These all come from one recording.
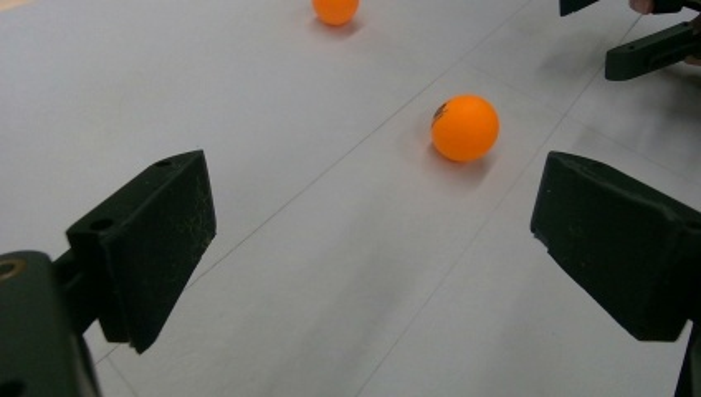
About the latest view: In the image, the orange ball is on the right.
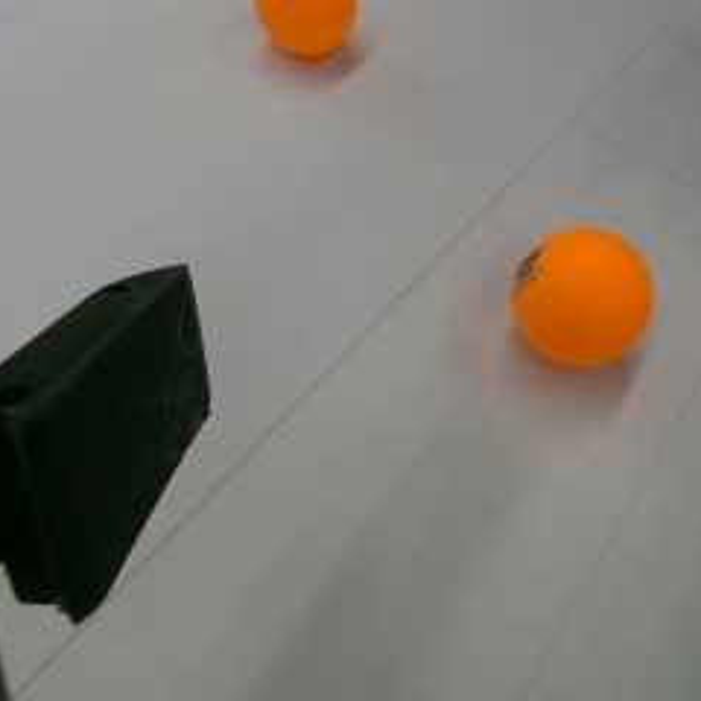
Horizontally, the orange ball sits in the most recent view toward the right.
